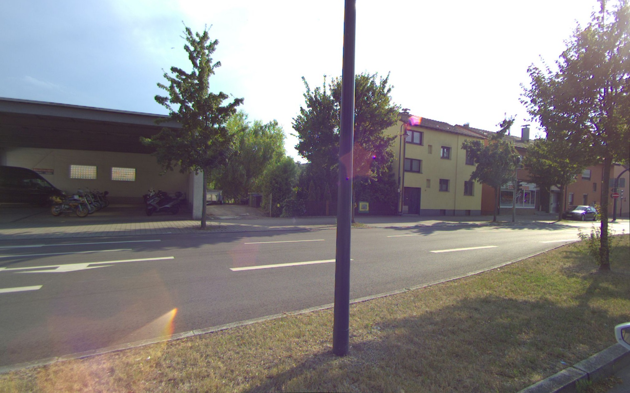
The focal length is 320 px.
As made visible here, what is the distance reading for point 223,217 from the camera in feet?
57.9

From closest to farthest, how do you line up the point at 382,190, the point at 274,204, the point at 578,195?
the point at 274,204 → the point at 382,190 → the point at 578,195

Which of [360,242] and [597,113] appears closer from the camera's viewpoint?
[597,113]

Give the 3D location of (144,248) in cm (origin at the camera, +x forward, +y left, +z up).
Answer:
(848, 453, -126)

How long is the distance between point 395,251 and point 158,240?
723cm

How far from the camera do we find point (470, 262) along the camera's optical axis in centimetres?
749

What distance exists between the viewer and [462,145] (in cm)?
2429

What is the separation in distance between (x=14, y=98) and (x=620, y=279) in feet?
66.5

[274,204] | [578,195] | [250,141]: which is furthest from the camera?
[578,195]

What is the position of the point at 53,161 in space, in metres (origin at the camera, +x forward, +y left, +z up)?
(29.81, 24.32, 3.28)

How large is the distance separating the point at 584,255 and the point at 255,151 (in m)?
23.1

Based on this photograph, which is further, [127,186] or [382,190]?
[127,186]

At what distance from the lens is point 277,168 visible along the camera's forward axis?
24128 millimetres

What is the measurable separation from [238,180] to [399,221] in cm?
1574

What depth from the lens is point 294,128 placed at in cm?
1739

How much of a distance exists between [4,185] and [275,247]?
22894 millimetres

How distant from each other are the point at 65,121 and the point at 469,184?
102ft

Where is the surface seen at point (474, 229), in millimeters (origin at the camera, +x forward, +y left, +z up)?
(15831, -7698, -1457)

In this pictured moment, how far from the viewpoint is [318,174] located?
89.2 feet

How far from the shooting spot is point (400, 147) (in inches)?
996

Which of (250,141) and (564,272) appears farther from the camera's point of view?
(250,141)

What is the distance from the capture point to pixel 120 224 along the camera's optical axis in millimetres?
13683

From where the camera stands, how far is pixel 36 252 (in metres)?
7.65
